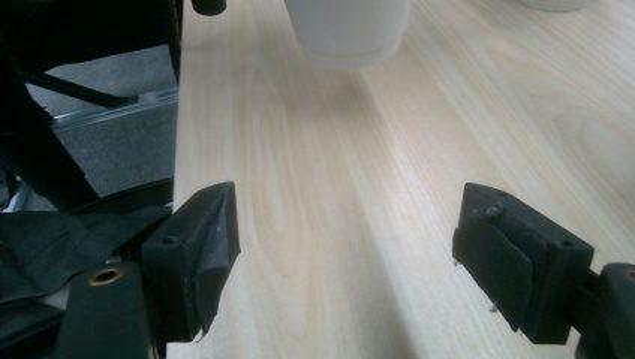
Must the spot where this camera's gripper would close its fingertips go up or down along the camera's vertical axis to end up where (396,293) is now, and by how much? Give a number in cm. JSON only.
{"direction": "down", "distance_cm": 4.5}

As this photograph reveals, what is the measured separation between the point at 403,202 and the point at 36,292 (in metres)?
0.281

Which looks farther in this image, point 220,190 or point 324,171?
point 324,171

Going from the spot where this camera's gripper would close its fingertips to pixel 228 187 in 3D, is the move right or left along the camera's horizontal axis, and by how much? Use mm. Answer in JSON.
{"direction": "left", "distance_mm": 35}

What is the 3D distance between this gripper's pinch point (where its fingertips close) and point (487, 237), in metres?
0.046

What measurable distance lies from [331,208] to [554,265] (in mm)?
123

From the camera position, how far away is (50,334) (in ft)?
0.772

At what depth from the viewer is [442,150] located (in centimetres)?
19.5

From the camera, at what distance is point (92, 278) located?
0.062 metres

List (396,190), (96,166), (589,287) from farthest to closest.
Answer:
1. (96,166)
2. (396,190)
3. (589,287)

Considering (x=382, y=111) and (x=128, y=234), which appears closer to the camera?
(x=382, y=111)

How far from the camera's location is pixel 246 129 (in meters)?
0.223

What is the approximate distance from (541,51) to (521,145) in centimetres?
9.7

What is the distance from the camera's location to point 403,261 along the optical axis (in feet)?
0.524

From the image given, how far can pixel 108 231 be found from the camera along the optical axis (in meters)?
0.307

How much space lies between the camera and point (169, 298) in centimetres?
6.6

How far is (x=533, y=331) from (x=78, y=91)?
148.3 cm

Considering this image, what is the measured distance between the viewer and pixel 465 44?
0.250 m

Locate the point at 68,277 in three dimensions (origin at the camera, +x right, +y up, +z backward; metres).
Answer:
(-0.201, -0.079, -0.261)

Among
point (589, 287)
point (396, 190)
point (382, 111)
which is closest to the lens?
point (589, 287)

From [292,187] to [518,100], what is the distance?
0.517 feet

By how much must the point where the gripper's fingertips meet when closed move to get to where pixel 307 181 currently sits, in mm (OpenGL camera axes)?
(-14, 8, -81)

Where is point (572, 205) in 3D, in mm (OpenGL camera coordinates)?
(132, -13, -165)

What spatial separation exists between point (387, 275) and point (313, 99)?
0.134 metres

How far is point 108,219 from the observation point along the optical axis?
0.326 metres

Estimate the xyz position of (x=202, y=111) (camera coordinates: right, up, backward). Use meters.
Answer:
(-0.083, 0.051, -0.239)

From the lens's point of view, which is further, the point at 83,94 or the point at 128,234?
the point at 83,94
